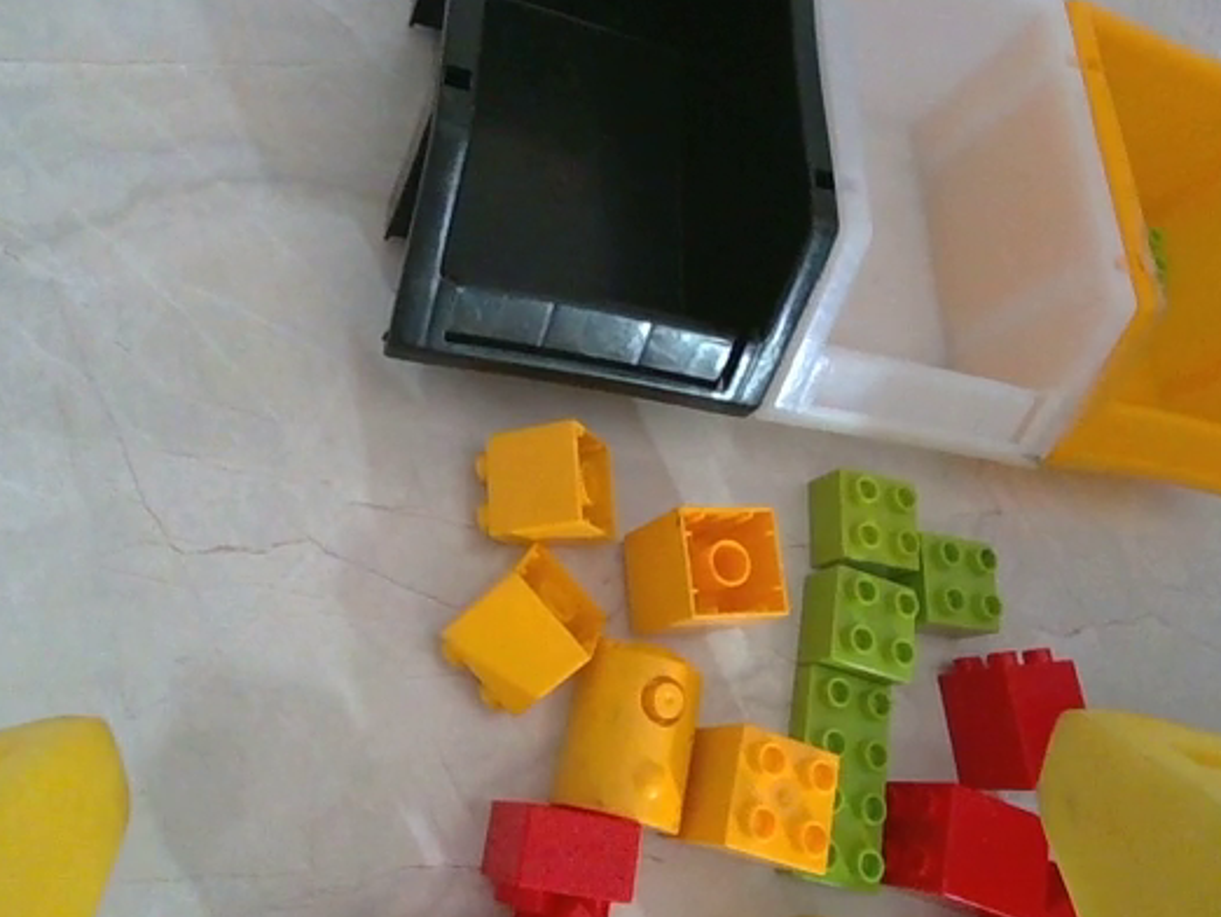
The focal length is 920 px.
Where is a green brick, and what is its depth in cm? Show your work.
Position in the image: (859, 614)
Opposite edges: (803, 618), (912, 628)
Span in pixels = √((912 − 803)² + (628 − 618)²) = 109 px
Physical span ≈ 3.6 cm
Distance = focal length × physical span / span in pixels = 920 × 3.6 / 109 = 30.4 cm
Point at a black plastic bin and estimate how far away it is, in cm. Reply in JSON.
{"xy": [616, 209], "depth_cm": 33.7}
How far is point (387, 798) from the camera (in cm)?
24.4
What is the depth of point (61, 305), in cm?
25.6
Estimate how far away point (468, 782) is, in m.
0.25
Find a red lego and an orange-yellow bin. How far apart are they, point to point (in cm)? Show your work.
Red lego: at (1004, 700), depth ≈ 29.8 cm
Orange-yellow bin: at (1212, 391), depth ≈ 39.2 cm
Difference across the image ≈ 17.0 cm
Depth difference = 39.2 − 29.8 = 9.4 cm
Straight-line distance = √(difference across the image² + depth difference²) = √(17.0² + 9.4²) = 19.4 cm
